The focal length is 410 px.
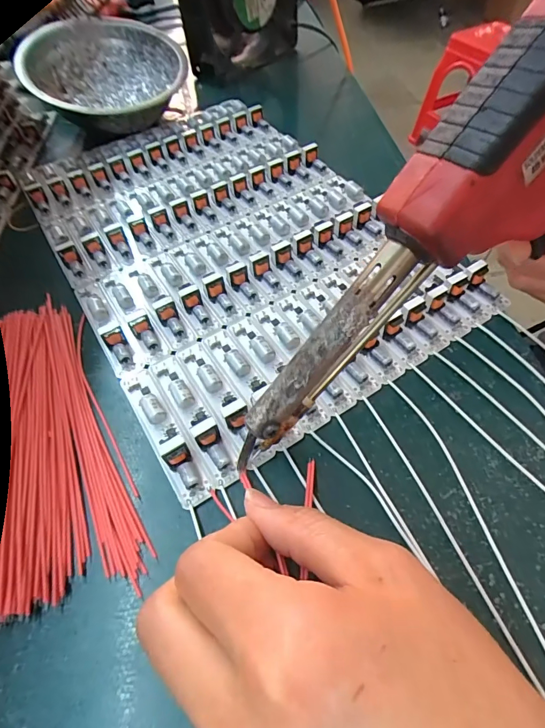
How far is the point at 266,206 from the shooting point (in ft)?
0.91

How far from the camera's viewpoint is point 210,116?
1.170 feet

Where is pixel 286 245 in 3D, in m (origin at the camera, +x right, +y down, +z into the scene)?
(0.008, -0.069, 0.236)

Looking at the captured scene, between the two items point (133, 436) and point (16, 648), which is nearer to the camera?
point (16, 648)

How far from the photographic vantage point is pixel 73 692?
136 millimetres

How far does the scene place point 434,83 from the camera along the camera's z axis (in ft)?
4.46

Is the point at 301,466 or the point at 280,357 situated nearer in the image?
the point at 301,466

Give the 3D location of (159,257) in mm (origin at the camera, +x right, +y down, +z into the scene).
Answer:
(-71, -67, 257)

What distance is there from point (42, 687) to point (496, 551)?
166 millimetres

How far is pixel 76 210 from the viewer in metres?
0.29

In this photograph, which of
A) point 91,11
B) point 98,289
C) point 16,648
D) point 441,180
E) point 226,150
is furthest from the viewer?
point 91,11

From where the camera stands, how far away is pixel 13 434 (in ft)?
0.61

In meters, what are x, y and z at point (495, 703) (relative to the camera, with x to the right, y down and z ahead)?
(0.048, 0.073, 0.087)

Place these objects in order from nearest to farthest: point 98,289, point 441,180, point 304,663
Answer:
1. point 304,663
2. point 441,180
3. point 98,289

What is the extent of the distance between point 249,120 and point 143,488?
0.995ft

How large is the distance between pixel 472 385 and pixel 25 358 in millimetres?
222

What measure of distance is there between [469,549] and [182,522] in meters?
0.11

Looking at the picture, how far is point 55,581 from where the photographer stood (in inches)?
5.99

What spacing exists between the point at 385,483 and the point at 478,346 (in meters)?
0.09

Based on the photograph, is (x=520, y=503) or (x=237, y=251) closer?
(x=520, y=503)

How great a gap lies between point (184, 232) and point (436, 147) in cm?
17.8

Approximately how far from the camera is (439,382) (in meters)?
0.19

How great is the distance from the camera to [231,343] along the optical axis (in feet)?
0.70
